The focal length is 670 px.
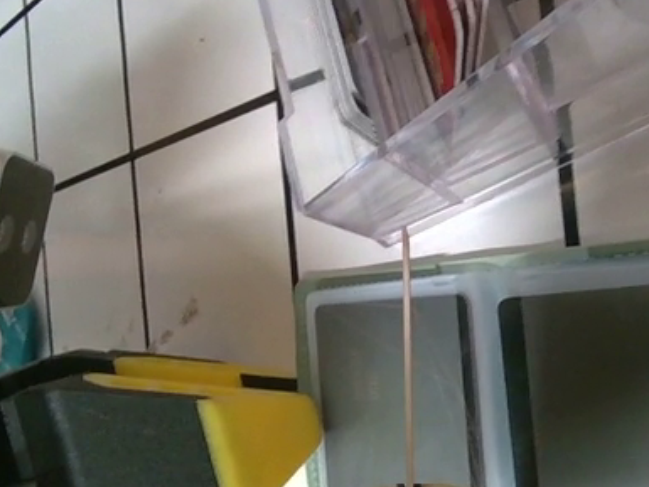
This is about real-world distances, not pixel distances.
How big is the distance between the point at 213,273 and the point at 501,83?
17.0 centimetres

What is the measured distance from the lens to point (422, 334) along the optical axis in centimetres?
17.5

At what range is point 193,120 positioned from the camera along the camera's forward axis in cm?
26.8

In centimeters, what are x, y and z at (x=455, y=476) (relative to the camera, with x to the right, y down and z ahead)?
(3.4, 6.0, 16.5)

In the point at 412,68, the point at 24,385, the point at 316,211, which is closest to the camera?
the point at 412,68

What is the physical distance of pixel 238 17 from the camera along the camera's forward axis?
0.807ft

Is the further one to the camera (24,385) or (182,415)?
(24,385)

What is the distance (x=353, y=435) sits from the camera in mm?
191

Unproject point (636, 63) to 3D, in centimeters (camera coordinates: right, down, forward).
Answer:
(5.9, -3.4, 12.1)

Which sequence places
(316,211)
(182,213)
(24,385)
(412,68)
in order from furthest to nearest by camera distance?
(182,213) → (24,385) → (316,211) → (412,68)

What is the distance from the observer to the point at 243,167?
9.61 inches

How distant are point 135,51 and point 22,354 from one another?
7.01 inches

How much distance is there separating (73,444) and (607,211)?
139 millimetres

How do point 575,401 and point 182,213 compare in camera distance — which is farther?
point 182,213

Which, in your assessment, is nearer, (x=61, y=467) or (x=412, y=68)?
(x=412, y=68)

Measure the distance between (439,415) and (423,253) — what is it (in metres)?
0.04

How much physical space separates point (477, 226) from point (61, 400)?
0.11 meters

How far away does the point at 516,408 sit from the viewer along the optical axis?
0.503ft

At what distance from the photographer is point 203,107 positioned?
262 mm

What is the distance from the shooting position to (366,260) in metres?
0.20

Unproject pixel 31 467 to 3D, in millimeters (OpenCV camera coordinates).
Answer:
(-73, 56, 171)

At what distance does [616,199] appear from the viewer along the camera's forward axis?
145mm

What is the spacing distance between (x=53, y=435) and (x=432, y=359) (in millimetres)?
97
